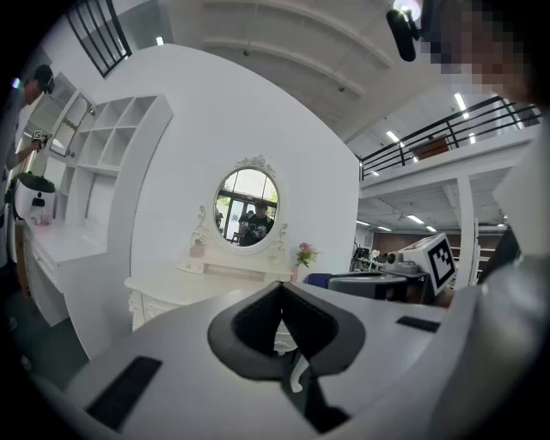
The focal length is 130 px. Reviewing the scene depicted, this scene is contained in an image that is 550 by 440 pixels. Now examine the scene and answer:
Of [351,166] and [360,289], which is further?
[351,166]

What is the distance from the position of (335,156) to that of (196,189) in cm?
126.9

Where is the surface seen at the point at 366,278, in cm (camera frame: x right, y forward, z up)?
(11.5, 13.8, -7.6)

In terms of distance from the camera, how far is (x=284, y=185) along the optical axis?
37.66 inches

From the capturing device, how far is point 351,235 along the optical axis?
1.20 m

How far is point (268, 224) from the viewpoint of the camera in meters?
0.94

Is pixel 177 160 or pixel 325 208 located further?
pixel 325 208

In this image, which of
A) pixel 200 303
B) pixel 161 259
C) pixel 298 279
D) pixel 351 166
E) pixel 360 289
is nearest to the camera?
pixel 200 303

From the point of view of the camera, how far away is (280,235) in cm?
93.4

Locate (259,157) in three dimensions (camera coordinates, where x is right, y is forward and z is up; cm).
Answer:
(-12.3, 88.9, 45.2)

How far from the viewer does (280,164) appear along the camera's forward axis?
0.96 meters

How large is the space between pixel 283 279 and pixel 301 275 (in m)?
0.23

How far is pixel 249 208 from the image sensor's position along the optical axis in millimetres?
907

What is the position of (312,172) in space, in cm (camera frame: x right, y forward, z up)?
(30.3, 104.9, 40.4)

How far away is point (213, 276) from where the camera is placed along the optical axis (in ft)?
2.33

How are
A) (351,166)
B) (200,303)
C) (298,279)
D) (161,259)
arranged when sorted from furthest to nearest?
(351,166), (298,279), (161,259), (200,303)

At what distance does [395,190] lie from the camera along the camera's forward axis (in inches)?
104.26

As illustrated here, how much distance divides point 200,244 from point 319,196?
975mm

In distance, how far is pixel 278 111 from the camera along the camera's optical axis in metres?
0.98

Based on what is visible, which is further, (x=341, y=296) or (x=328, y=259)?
(x=328, y=259)

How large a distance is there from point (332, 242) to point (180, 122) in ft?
5.46

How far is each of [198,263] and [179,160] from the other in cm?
73.7

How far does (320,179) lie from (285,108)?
0.77m
